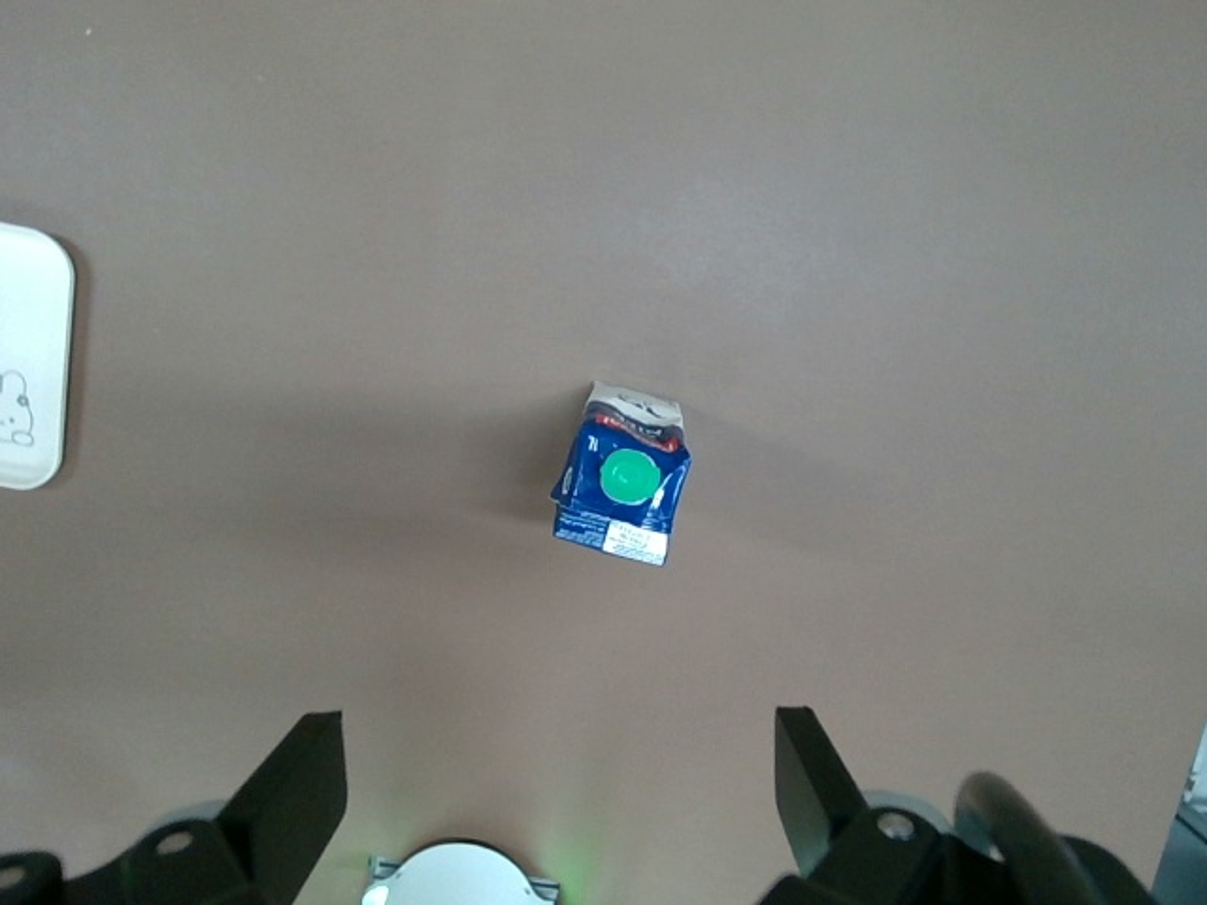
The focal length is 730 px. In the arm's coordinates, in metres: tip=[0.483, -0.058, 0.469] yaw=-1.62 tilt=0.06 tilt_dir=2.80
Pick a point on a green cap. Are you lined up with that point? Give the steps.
Green cap: at (630, 479)
Going straight down, the gripper lands at: (593, 474)
Error right in the image ~ 0.022 m
Error up in the image ~ -0.002 m
Image right, in the arm's axes = (cos(yaw), sin(yaw)) = (cos(-1.62), sin(-1.62)) = (-0.049, -0.999)
Image up, in the arm's axes = (-sin(yaw), cos(yaw)) = (0.999, -0.049)
Move = error right * image right + error up * image up = 0.022 * (-0.049, -0.999) + (-0.002) * (0.999, -0.049) = (-0.003, -0.022) m
Target = tip + move = (0.483, -0.058) + (-0.003, -0.022) = (0.480, -0.080) m
Distance to move = sqrt((-0.003)**2 + (-0.022)**2) = 0.022 m
Lined up (within 0.02 m)? 0.022 >= 0.02, so no
